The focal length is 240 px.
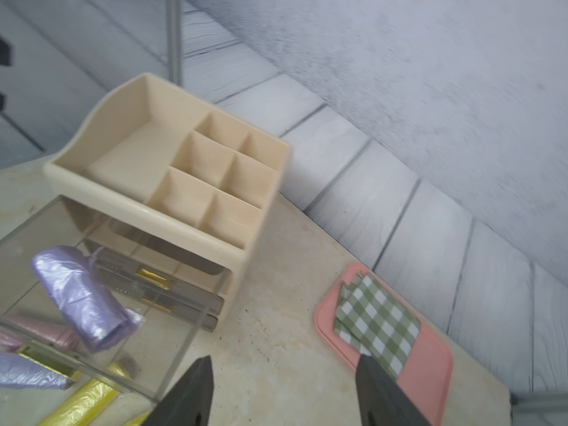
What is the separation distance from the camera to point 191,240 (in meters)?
0.241

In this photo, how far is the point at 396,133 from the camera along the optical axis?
481mm

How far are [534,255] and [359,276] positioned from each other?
31.5cm

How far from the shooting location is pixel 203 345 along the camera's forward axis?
0.392 metres

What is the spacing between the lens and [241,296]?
1.506 feet

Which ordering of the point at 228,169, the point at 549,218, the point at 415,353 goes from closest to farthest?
1. the point at 228,169
2. the point at 549,218
3. the point at 415,353

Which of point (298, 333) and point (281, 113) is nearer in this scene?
point (298, 333)

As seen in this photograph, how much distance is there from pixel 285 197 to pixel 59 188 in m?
0.474

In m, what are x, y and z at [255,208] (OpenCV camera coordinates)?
(-0.031, -0.004, 0.263)

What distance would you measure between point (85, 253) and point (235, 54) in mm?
532

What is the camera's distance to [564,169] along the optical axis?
353mm

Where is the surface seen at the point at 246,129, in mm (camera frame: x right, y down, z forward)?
(-48, -98, 311)

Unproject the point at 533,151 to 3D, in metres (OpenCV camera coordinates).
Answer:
(0.385, -0.088, 0.367)

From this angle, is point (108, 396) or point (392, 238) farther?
point (392, 238)

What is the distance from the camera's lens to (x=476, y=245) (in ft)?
1.538

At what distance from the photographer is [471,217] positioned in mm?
458

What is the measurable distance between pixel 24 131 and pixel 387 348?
0.842 metres

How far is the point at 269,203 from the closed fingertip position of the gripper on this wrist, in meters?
0.187

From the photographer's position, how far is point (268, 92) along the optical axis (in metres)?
0.604

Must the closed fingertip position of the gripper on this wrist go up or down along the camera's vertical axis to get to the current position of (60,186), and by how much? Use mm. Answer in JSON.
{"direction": "up", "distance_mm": 78}

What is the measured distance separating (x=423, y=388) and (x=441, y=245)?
27.3cm

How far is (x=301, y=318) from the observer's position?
0.472 m

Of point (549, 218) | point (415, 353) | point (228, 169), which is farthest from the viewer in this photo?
point (415, 353)

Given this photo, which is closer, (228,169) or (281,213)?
(228,169)

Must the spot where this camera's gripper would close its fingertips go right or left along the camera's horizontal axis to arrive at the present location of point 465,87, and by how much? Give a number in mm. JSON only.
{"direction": "right", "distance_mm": 288}

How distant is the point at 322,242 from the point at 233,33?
513mm

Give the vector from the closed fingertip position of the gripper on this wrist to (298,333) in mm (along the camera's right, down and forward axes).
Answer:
(25, 163, 358)
